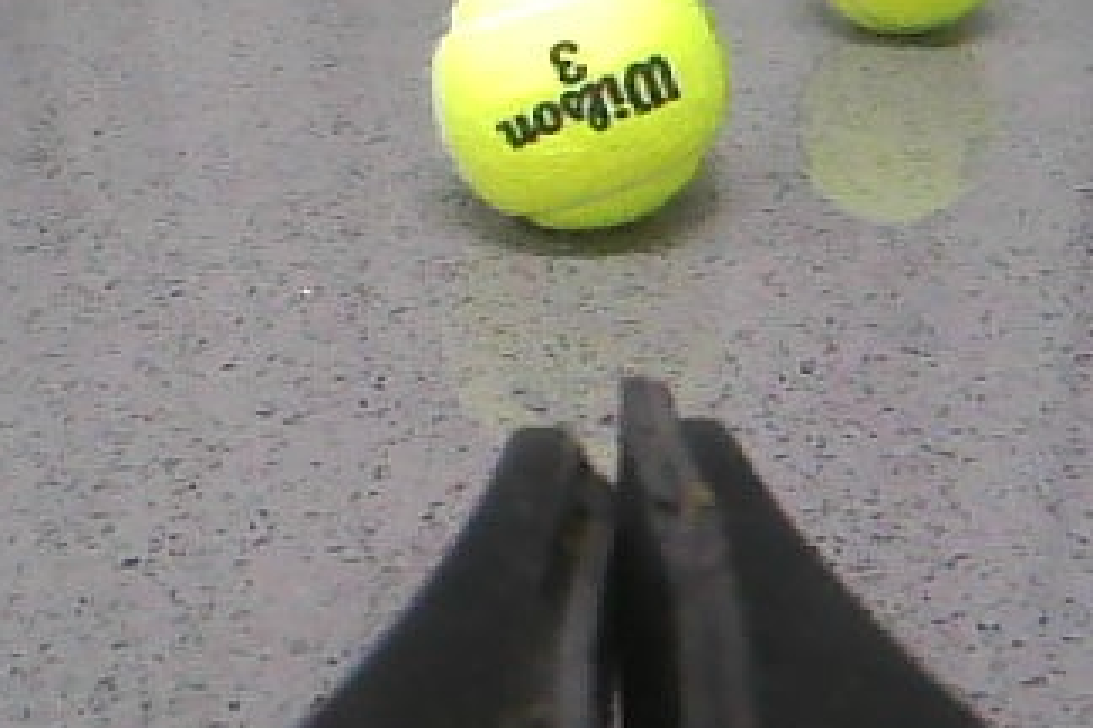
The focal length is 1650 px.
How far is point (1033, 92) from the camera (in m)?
0.503
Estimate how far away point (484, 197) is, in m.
0.400
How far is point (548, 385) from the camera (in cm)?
33.9
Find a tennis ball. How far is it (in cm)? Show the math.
Position in the image: (581, 62)
Edges: (433, 84), (726, 84)
Size in the image = 726 - 433 = 293 px
Actual size ≈ 7.0 cm
Distance from the camera = focal length * actual size / size in the image = 1650 * 7.0 / 293 = 39.4 cm
